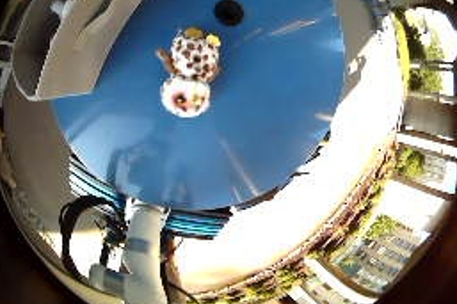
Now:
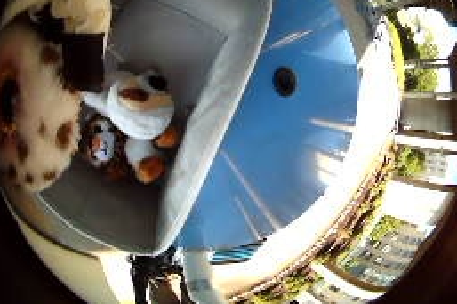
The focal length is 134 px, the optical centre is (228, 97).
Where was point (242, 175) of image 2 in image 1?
hidden
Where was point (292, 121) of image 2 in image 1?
[240, 52]
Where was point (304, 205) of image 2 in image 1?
[275, 174]
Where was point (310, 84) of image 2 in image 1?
[265, 20]
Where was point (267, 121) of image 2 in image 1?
hidden
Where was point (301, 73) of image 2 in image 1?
[252, 8]
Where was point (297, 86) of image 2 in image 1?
[246, 18]
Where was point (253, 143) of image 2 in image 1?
hidden
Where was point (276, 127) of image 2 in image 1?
hidden
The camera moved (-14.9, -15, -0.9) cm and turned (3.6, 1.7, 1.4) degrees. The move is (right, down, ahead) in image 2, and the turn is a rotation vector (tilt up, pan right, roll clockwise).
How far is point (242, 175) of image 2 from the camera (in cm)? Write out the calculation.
Match in image 1: hidden, so can't triangulate
Depth by eye ≈ 27.8 cm
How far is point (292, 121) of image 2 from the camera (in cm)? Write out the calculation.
Match in image 1: (240, 52)
Lens distortion: too large to triangulate
Depth by eye ≈ 32.3 cm
